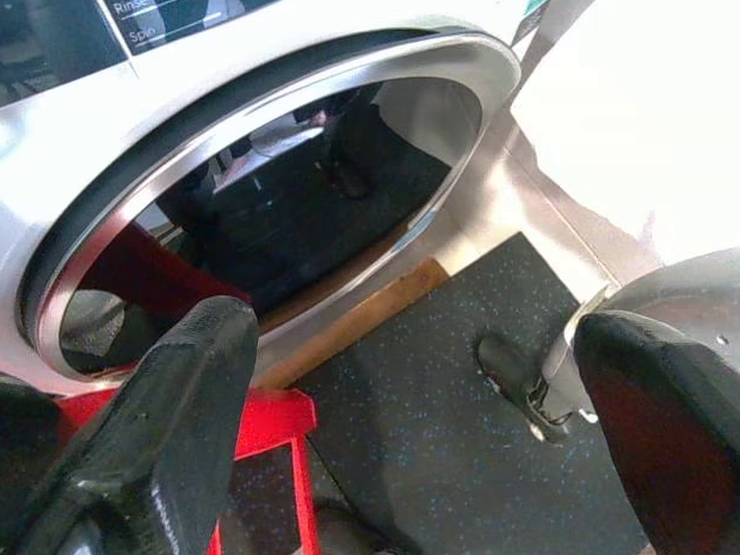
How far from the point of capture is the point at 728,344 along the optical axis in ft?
0.792

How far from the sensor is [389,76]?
0.278 metres

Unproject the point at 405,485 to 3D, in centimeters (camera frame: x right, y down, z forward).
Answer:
(4.9, 29.3, 67.9)

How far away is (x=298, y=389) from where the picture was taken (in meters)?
0.707

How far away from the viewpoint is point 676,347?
7.5 centimetres

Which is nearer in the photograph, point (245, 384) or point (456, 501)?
point (245, 384)

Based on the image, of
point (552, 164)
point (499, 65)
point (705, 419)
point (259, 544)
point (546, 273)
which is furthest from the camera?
point (546, 273)

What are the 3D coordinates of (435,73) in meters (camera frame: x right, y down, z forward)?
(0.042, -0.135, 0.318)

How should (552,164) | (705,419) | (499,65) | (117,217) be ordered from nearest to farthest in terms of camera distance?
(705,419) → (117,217) → (499,65) → (552,164)

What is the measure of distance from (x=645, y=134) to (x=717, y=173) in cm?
6.1

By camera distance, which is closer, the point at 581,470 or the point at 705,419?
the point at 705,419

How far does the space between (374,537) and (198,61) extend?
607 millimetres

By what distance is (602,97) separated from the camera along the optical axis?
1.317 ft

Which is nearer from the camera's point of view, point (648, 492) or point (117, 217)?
point (648, 492)

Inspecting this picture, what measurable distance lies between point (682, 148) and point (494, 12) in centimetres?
18.8

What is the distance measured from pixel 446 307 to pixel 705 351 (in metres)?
0.702

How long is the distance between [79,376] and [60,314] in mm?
113

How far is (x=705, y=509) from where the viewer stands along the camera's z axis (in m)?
0.065

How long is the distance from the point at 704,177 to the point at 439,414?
469 millimetres

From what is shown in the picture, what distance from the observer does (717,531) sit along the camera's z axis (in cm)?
6.4

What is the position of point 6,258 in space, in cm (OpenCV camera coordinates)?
(-17.5, -0.9, 23.1)

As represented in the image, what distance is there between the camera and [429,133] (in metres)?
0.561

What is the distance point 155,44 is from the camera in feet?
0.618
